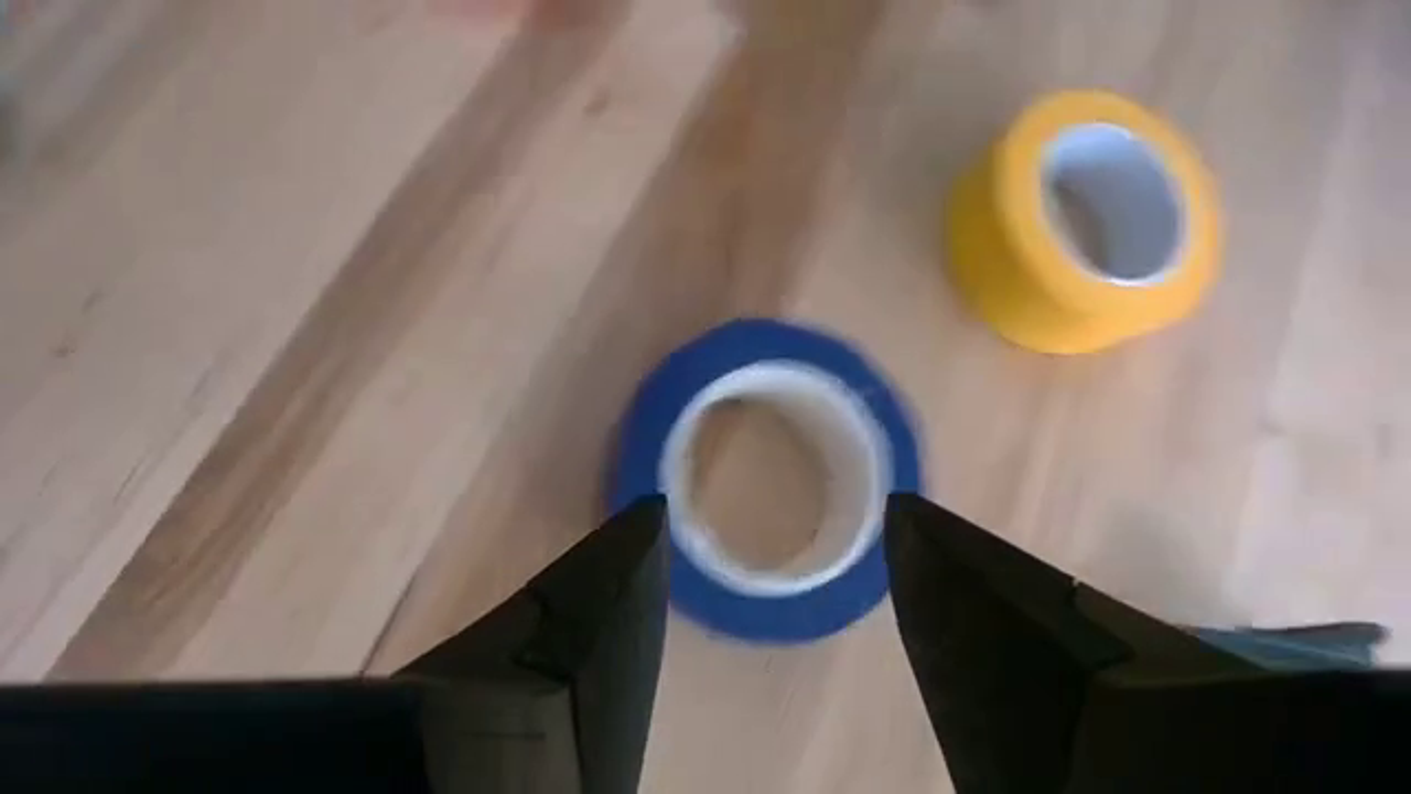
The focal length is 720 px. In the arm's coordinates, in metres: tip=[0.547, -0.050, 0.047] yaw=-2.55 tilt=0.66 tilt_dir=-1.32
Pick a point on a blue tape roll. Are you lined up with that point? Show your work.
Blue tape roll: pixel (768, 479)
Spot straight below the gripper: (710, 539)
Error right in the image: about 0.013 m
Error up in the image: about 0.013 m
Image right, in the arm's axes = (cos(yaw), sin(yaw)) = (cos(-2.55), sin(-2.55)) = (-0.830, -0.558)
Image up, in the arm's axes = (-sin(yaw), cos(yaw)) = (0.558, -0.830)
Move = error right * image right + error up * image up = 0.013 * (-0.830, -0.558) + 0.013 * (0.558, -0.830) = (-0.004, -0.018) m
New position = tip + move = (0.547, -0.050) + (-0.004, -0.018) = (0.543, -0.068) m
Length of the move = sqrt((-0.004)^2 + (-0.018)^2) = 0.018 m
Lined up (within 0.02 m)? 0.018 < 0.02, so yes
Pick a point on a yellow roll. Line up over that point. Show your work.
Yellow roll: pixel (1085, 217)
Spot straight below the gripper: (710, 539)
Error right in the image: about 0.102 m
Error up in the image: about 0.087 m
Image right, in the arm's axes = (cos(yaw), sin(yaw)) = (cos(-2.55), sin(-2.55)) = (-0.830, -0.558)
Image up, in the arm's axes = (-sin(yaw), cos(yaw)) = (0.558, -0.830)
Move = error right * image right + error up * image up = 0.102 * (-0.830, -0.558) + 0.087 * (0.558, -0.830) = (-0.036, -0.129) m
New position = tip + move = (0.547, -0.050) + (-0.036, -0.129) = (0.511, -0.179) m
Length of the move = sqrt((-0.036)^2 + (-0.129)^2) = 0.134 m
Already lined up (within 0.02 m)? 0.134 >= 0.02, so no
